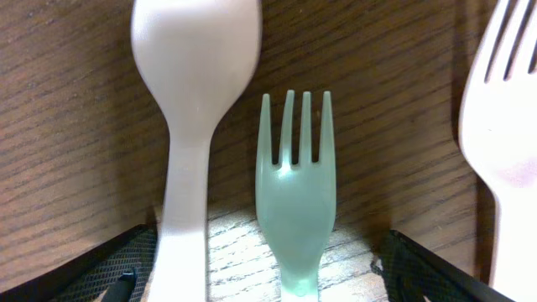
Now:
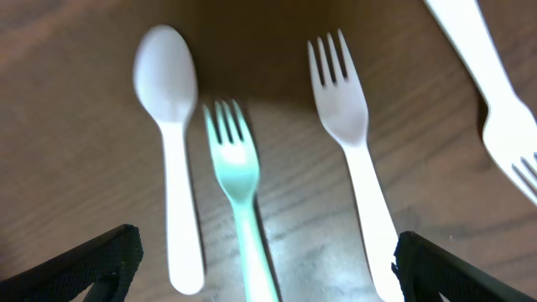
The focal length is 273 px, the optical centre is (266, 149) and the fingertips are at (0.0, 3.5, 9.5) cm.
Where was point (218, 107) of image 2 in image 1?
[291, 101]
